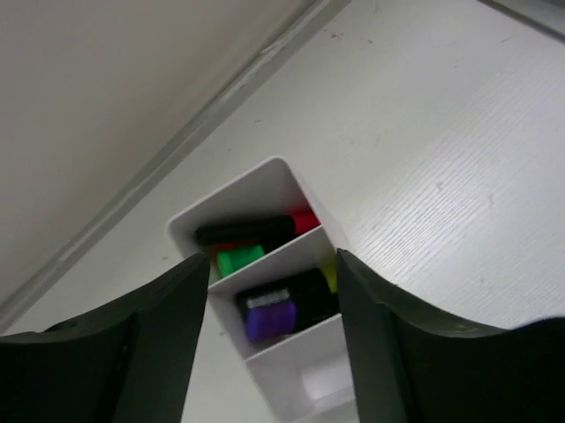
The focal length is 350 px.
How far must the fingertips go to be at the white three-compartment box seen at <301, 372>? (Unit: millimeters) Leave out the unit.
194

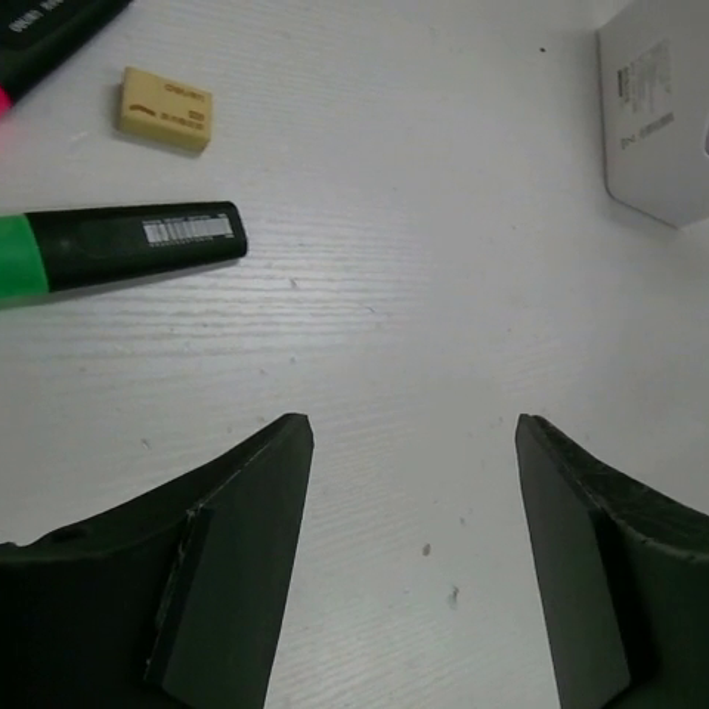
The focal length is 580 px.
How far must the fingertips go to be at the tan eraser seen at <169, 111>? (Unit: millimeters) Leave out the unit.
166

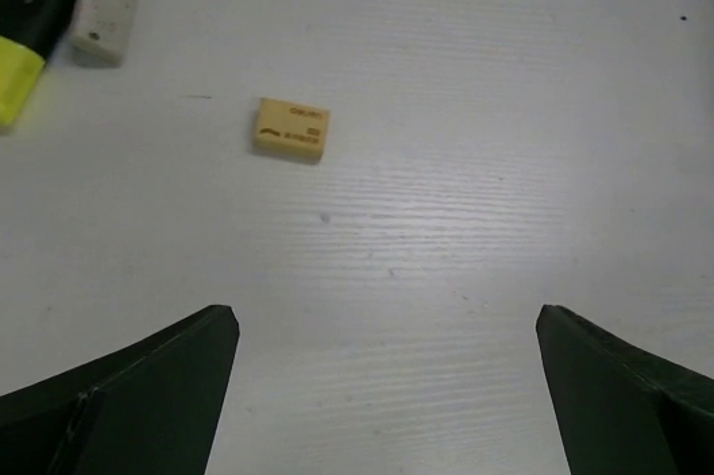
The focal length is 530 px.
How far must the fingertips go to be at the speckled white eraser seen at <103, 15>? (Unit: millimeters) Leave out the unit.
195

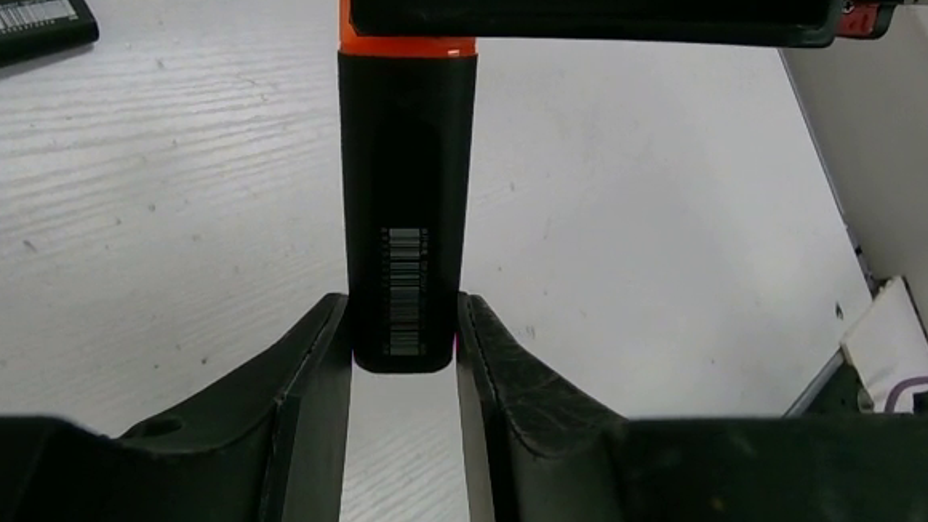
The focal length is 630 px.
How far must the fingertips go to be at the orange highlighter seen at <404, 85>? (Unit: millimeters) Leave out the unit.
54

